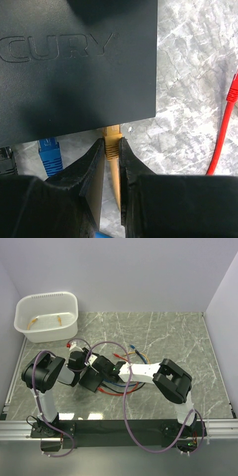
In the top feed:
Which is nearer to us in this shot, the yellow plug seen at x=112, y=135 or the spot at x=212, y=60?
Closer: the yellow plug seen at x=112, y=135
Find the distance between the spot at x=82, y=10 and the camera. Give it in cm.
I'd estimate 10.3 cm.
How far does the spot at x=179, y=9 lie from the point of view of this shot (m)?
Around 0.142 m.
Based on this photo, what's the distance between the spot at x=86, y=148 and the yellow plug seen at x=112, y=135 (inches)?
Straight line: 1.0 in.
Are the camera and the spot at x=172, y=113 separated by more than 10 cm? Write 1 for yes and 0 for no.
1
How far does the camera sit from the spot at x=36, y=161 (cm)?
The camera is 14.3 cm from the spot at x=36, y=161.
